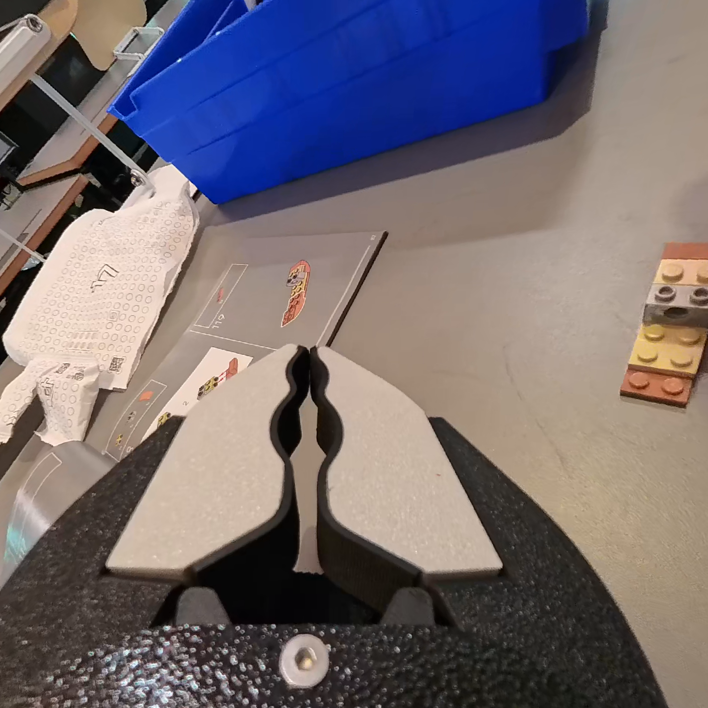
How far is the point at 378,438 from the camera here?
8.8 cm

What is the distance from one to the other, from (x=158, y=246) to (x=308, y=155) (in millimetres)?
145

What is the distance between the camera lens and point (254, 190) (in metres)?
0.340

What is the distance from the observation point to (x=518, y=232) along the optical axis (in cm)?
19.9

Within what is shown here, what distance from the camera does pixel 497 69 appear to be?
225 mm

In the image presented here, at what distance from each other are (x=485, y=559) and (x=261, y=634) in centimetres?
3.7

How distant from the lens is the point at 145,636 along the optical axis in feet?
0.152

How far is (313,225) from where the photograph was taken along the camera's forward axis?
0.279m

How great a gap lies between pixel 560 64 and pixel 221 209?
0.851 feet

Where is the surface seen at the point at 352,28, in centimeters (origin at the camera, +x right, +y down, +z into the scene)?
(-0.3, -16.1, 21.8)

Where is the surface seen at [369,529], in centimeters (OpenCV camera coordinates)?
(0.2, 3.0, 6.7)

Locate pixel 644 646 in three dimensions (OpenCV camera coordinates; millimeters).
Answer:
(72, 75, 106)

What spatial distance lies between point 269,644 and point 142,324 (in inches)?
12.03

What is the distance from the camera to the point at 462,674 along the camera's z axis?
0.153ft

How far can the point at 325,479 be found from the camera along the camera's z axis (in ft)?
0.250

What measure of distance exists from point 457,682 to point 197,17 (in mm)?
483

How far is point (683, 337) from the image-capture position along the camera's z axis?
0.136 m

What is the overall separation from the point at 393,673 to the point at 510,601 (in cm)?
2.3
